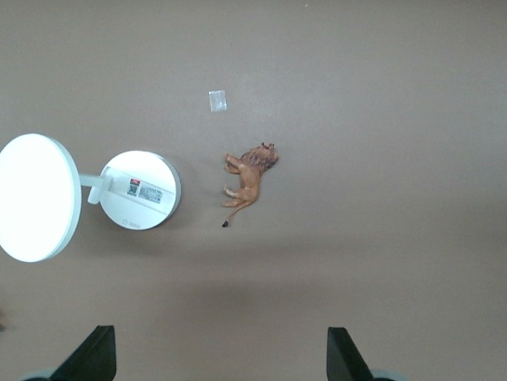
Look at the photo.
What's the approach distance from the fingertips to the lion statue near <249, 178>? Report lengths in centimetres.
38 cm.
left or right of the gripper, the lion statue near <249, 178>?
Right.
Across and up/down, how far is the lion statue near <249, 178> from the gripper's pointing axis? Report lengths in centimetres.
2 cm to the right, 6 cm up.
